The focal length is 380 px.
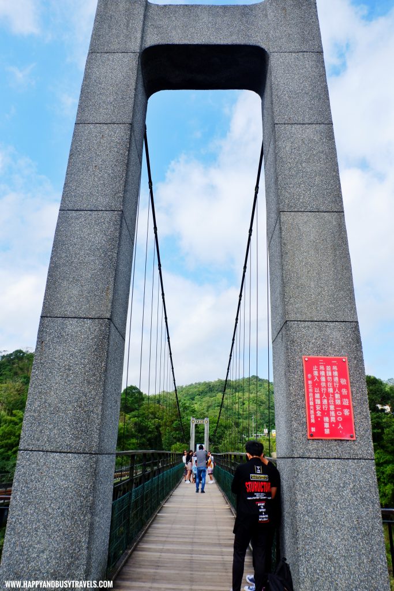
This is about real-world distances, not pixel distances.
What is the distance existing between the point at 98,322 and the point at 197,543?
2.33 m

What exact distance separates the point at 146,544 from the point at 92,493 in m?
1.55

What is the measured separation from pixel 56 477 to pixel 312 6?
4166mm

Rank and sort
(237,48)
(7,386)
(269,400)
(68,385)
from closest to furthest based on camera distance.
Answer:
(68,385)
(237,48)
(269,400)
(7,386)

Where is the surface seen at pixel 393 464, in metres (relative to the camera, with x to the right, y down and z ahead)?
(7.74, 6.68, 14.91)

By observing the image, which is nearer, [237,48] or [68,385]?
[68,385]

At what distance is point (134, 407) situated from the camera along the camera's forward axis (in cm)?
1777

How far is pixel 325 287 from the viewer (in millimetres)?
2516

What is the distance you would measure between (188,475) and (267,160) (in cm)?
1036

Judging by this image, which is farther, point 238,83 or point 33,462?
point 238,83

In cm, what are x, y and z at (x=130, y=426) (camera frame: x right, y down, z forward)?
(-286, 558, 1612)

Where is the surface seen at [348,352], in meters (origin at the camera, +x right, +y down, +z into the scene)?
(0.95, 0.36, 2.37)

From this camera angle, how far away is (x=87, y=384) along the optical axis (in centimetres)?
232

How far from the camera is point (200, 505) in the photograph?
5.76m

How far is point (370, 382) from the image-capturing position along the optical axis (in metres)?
17.8

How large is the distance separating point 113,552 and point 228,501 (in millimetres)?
3652

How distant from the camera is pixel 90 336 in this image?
2.42 m

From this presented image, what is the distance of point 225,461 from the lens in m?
7.43

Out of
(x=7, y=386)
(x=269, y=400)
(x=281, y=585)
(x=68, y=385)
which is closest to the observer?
(x=281, y=585)

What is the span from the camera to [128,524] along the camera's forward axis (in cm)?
301

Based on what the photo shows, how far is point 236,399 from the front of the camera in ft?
60.0

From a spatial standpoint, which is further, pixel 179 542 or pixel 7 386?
pixel 7 386

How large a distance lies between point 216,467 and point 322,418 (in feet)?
29.5
